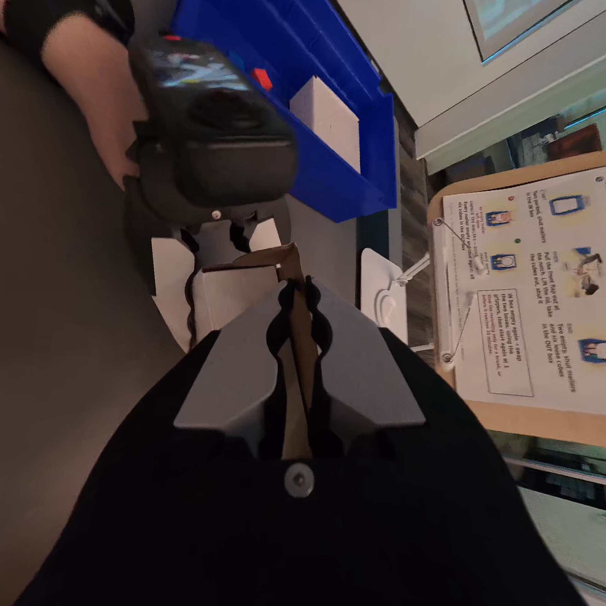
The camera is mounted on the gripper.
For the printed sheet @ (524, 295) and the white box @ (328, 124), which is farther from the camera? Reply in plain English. Farther: the white box
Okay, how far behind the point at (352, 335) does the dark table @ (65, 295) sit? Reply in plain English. Just about 9.5 cm.
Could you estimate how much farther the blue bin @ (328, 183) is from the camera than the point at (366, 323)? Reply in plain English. Depth difference is 22.8 cm.
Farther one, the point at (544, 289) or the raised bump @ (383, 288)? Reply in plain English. The raised bump @ (383, 288) is further away.
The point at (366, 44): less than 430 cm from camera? Yes.
